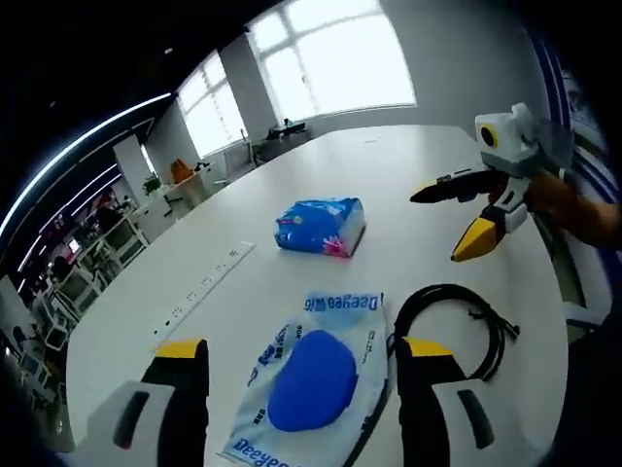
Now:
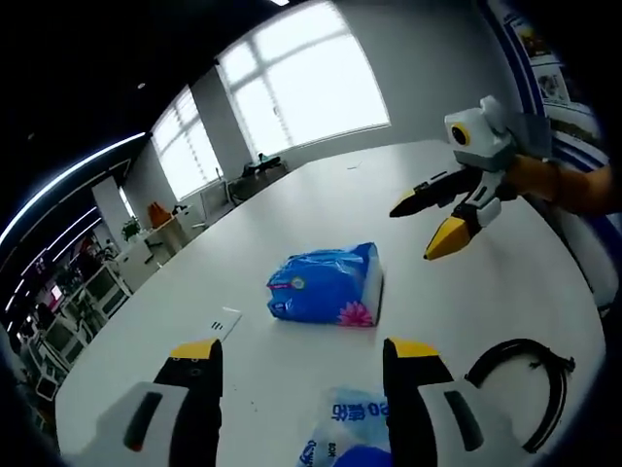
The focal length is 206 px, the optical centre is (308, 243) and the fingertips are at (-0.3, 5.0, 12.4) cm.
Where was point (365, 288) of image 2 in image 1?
[344, 227]
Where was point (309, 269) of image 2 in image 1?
[307, 210]
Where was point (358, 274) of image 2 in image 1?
[339, 216]
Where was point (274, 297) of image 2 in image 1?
[280, 230]
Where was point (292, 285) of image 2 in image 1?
[293, 221]
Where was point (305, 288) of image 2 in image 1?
[302, 224]
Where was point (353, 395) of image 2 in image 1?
[321, 295]
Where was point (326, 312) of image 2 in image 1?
[315, 243]
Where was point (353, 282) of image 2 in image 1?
[335, 221]
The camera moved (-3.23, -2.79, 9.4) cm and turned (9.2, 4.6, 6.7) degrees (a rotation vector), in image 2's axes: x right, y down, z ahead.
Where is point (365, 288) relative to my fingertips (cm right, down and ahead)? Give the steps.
Same point in image 1: (344, 227)
Lens distortion: small
With the camera's turn undone = (344, 227) rotated by (-9.2, -4.6, -6.7) degrees = (327, 257)
Shift in x = 327 - 365 = -38 px
Pixels from centre = 327 - 308 = 19 px
Depth = (focal length · move right - pixels from centre · move ahead) / shift = (206 · (-3.23) - 19 · 9.4) / (-38) = (-665.38 - 178.6) / (-38) = -843.98 / (-38) = 22.2 cm
Right of the camera ≈ 6.5 cm
Down from the camera ≈ 5.0 cm
From the fingertips = (right, down, depth) - fingertips = (6.5, 5.0, 22.2) - (-0.3, 5.0, 12.4) = (6.8, 0.0, 9.8) cm
Between the fingers? no
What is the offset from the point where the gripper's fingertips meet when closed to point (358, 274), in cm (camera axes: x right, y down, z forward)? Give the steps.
Same point in image 1: (339, 216)
Lens distortion: small
With the camera's turn undone = (339, 216) rotated by (-9.2, -4.6, -6.7) degrees = (321, 247)
Shift in x = 321 - 358 = -37 px
Pixels from centre = 321 - 308 = 13 px
Depth = (focal length · move right - pixels from centre · move ahead) / shift = (206 · (-3.23) - 13 · 9.4) / (-37) = (-665.38 - 122.2) / (-37) = -787.58 / (-37) = 21.3 cm
Right of the camera ≈ 5.3 cm
Down from the camera ≈ 3.3 cm
From the fingertips = (right, down, depth) - fingertips = (5.3, 3.3, 21.3) - (-0.3, 5.0, 12.4) = (5.6, -1.7, 8.9) cm
Between the fingers? no
